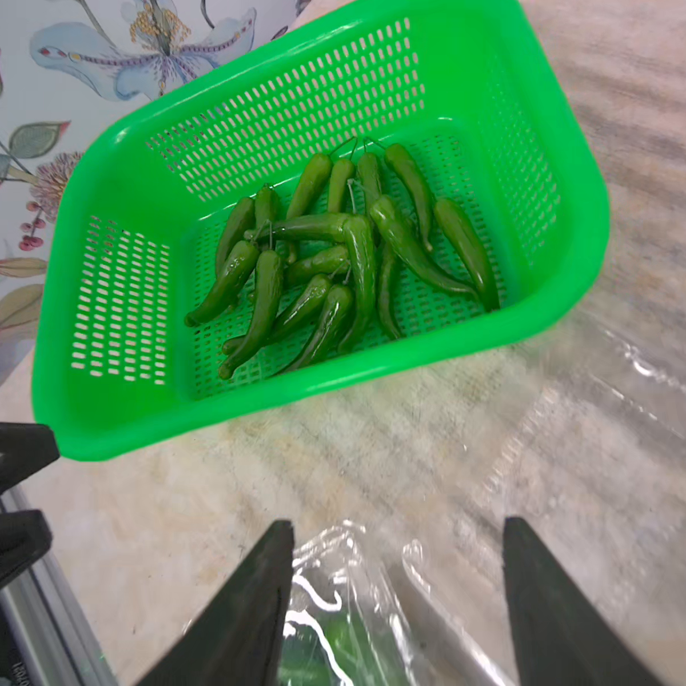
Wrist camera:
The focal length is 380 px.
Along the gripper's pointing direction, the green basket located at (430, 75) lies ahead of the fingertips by 30.1 centimeters.
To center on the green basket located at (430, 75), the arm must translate right.
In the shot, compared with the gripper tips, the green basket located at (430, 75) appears higher.
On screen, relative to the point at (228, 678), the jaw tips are higher.
